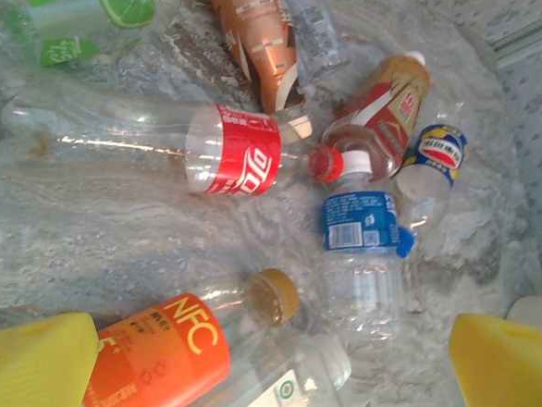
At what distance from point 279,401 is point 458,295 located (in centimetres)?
32.5

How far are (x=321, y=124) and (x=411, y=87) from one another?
0.095 m

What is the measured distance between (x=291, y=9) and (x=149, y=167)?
0.648 ft

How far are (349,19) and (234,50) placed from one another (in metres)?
0.206

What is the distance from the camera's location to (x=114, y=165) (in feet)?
0.706

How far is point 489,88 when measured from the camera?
0.635 meters

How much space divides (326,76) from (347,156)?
9.3 cm

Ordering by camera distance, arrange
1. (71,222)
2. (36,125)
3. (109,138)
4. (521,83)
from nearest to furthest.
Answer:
(36,125) < (109,138) < (71,222) < (521,83)

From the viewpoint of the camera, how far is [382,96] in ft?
1.105

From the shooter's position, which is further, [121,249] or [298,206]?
[298,206]

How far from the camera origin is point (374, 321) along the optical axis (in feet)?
1.061

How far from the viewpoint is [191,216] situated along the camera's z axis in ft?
0.889

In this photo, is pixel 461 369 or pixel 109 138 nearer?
pixel 461 369

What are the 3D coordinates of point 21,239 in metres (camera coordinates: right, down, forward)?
(-0.145, 0.021, 0.208)

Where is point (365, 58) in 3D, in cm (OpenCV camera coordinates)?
(11.5, -17.5, 43.6)

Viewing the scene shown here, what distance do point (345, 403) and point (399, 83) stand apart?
0.303 m

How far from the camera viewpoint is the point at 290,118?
0.307 meters

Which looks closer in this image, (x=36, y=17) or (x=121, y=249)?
(x=36, y=17)

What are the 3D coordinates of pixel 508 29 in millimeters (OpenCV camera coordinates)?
(448, -329, 678)

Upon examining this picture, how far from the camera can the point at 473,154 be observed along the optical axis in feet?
1.806

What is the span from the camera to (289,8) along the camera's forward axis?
12.32 inches

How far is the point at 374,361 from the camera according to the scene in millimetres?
352

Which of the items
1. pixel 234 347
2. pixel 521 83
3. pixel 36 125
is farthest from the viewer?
pixel 521 83
